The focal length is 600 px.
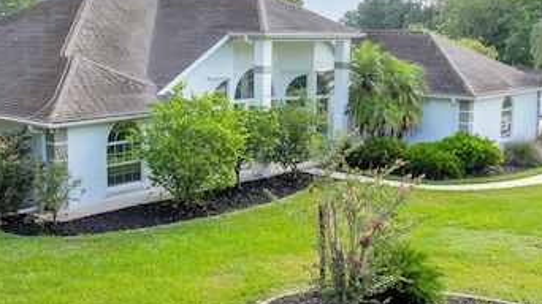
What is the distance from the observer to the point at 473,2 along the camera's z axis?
48.9 meters

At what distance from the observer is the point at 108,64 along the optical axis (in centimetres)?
1632

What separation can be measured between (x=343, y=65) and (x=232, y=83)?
4032 millimetres

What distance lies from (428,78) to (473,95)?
2.08 metres

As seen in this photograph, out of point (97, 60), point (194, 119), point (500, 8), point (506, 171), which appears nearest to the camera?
point (194, 119)

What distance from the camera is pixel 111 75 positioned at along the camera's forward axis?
49.8 feet

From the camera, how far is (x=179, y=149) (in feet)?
43.2

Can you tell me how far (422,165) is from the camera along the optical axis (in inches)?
696

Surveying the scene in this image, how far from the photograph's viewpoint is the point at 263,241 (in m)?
11.2

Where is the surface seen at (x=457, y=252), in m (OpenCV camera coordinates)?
(3.29, 1.77, 10.69)

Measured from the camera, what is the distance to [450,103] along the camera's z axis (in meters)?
20.7

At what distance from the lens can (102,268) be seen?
9.68 metres

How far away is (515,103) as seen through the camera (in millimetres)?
23519

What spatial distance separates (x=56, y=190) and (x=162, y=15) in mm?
9867

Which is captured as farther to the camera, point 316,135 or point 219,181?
point 316,135

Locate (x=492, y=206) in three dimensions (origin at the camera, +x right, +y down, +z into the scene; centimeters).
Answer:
(522, 127, 1420)

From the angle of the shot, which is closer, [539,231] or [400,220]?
[400,220]

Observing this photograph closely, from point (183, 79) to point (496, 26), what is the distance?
39.4m

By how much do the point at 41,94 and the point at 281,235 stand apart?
665 centimetres

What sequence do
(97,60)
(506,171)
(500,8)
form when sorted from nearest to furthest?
(97,60)
(506,171)
(500,8)

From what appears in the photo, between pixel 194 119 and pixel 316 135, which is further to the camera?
pixel 316 135

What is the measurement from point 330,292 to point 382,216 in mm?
1089

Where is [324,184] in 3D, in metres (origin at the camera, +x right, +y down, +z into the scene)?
(0.65, 0.39, 7.35)
